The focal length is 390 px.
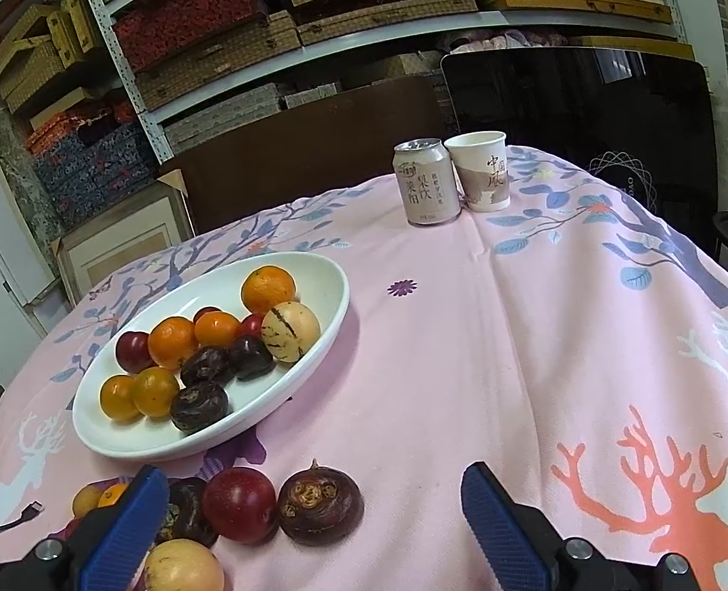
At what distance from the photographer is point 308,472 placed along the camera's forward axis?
179 millimetres

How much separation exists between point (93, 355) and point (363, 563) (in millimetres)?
428

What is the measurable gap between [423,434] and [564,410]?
0.079 m

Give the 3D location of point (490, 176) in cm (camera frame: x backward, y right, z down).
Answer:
(-41.2, 14.3, -13.6)

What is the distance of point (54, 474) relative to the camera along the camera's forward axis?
0.240 metres

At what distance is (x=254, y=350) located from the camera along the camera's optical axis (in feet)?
0.867

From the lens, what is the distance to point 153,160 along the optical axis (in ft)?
3.978

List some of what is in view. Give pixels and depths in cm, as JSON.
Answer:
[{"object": "white paper cup", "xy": [481, 171], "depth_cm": 41.0}, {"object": "red round fruit", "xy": [240, 504], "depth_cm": 15.8}, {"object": "silver metal drink can", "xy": [425, 181], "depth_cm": 41.0}, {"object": "pink deer-printed tablecloth", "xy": [537, 371], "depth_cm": 21.8}, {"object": "dark brown rough-skinned fruit", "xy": [322, 506], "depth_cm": 16.0}, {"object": "white oval ceramic plate", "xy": [313, 281], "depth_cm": 34.6}]

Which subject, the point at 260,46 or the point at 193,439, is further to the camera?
the point at 260,46

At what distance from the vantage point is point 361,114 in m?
1.078

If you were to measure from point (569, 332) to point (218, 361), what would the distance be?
0.784ft

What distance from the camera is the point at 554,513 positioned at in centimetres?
13.3

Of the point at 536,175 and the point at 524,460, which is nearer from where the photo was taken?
the point at 524,460

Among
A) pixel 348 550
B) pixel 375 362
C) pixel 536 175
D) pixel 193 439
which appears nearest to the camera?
pixel 348 550

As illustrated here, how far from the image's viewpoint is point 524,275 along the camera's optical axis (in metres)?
0.305

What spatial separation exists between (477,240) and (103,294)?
60.5 centimetres

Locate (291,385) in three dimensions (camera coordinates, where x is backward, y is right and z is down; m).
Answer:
(-0.225, -0.043, 0.053)

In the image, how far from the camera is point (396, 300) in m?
0.328
